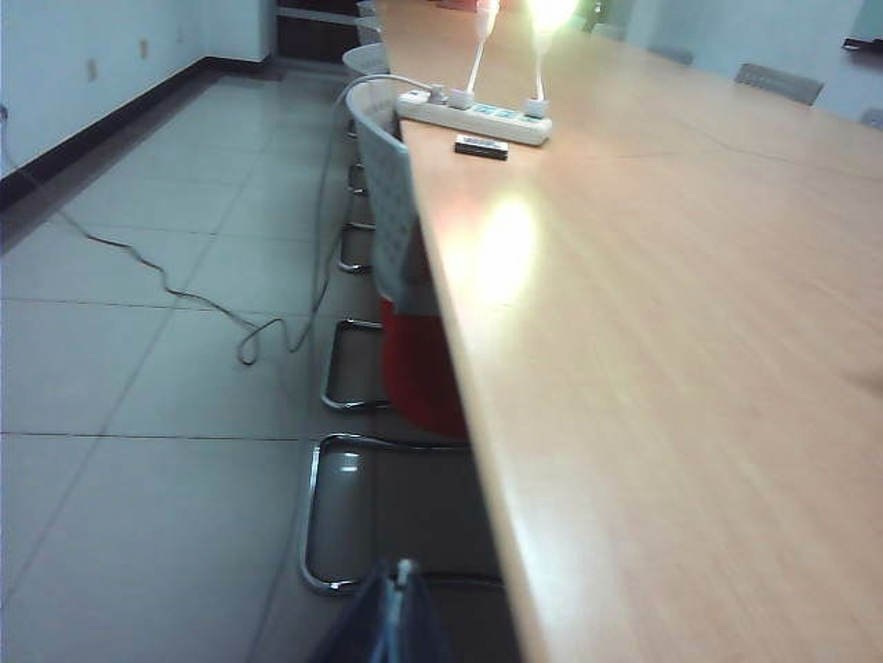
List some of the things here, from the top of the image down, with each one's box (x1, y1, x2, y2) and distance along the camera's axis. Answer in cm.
chair: [338, 43, 389, 273], 136.4 cm
chair: [648, 44, 694, 66], 268.2 cm
chair: [735, 64, 824, 105], 205.6 cm
chair: [321, 80, 466, 438], 84.5 cm
white power strip: [396, 90, 552, 145], 105.0 cm
small black box: [454, 134, 509, 160], 96.0 cm
chair: [298, 434, 502, 595], 145.4 cm

